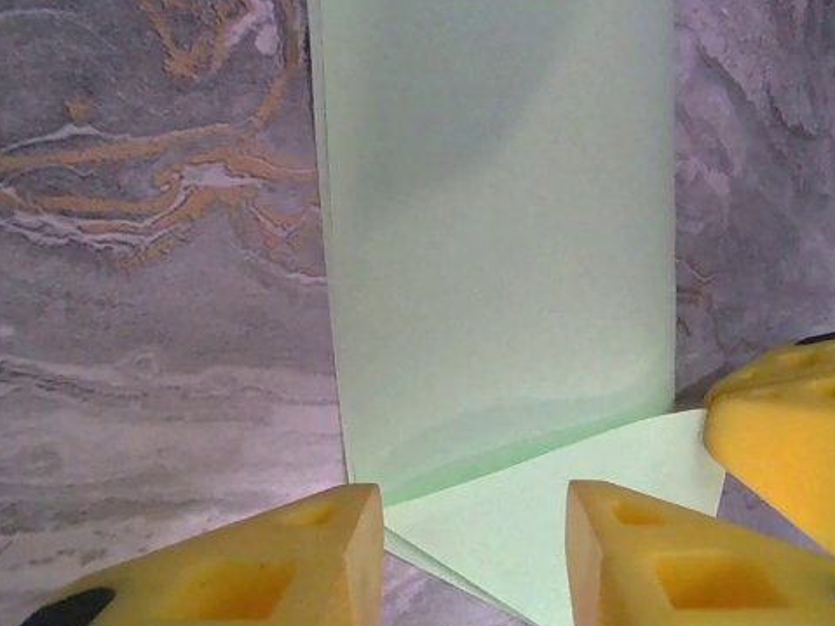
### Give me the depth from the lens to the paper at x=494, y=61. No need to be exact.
5 inches.

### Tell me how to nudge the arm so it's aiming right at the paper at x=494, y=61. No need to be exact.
Right 0 inches, up 2 inches.

